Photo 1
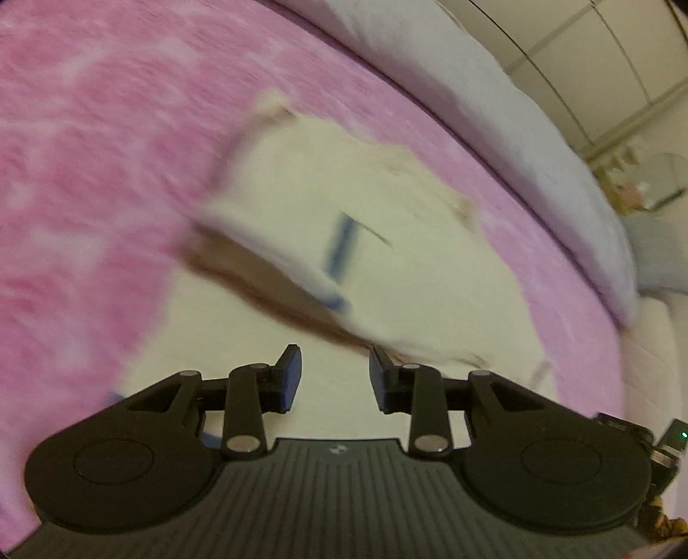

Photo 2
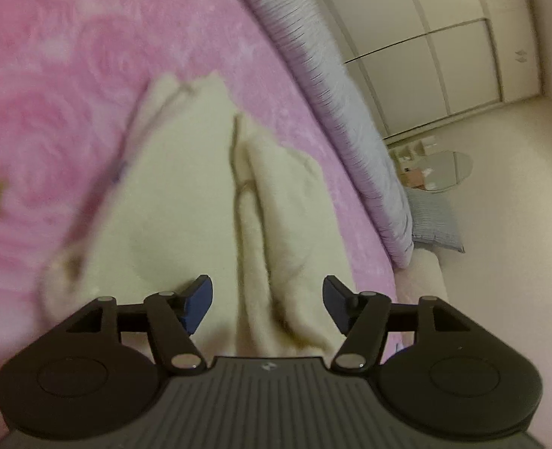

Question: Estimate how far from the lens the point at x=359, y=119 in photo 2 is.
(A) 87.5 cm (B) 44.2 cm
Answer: A

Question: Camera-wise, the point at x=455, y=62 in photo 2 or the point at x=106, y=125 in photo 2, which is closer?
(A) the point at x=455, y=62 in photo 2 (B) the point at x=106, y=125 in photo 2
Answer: B

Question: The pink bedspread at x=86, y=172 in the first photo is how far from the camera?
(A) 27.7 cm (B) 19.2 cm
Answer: B

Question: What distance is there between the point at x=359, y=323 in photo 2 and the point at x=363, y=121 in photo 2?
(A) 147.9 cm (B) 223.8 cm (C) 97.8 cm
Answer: C

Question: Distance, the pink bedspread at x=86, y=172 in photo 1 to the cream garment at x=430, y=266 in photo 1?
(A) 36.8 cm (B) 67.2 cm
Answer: A

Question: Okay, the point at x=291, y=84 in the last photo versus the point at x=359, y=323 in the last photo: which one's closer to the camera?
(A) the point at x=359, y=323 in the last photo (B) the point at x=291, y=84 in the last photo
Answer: A

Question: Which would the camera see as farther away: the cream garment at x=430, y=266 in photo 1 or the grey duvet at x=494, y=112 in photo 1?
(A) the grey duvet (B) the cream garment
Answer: A

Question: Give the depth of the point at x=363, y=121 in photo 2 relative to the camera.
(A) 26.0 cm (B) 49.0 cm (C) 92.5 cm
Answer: C

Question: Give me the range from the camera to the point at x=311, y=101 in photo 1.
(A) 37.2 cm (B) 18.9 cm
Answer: A

